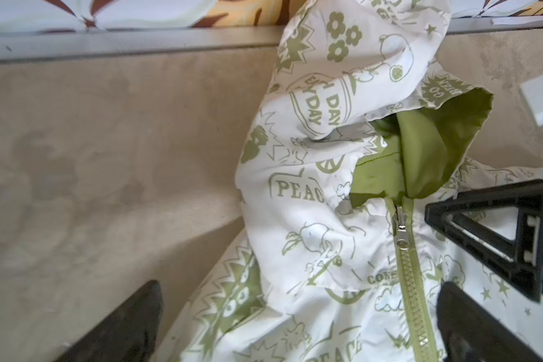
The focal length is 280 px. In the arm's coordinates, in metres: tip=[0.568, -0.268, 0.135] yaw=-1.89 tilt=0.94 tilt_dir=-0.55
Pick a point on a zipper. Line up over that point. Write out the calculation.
Zipper: pixel (409, 274)
Where the gripper would land: (255, 289)
Offset right in the picture ~ 0.119 m
Offset up in the picture ~ 0.008 m
Picture right, in the arm's axes = (cos(yaw), sin(yaw)) = (cos(-1.89), sin(-1.89)) = (-0.314, -0.949)
Picture up, in the arm's axes = (-sin(yaw), cos(yaw)) = (0.949, -0.314)
Move = offset right * picture right + offset up * picture up = 0.119 * (-0.314, -0.949) + 0.008 * (0.949, -0.314) = (-0.030, -0.115) m
Target = tip + move = (0.568, -0.268) + (-0.030, -0.115) = (0.538, -0.383) m
Distance to move = sqrt((-0.030)**2 + (-0.115)**2) = 0.119 m
Lined up already (within 0.02 m)? 0.119 >= 0.02, so no
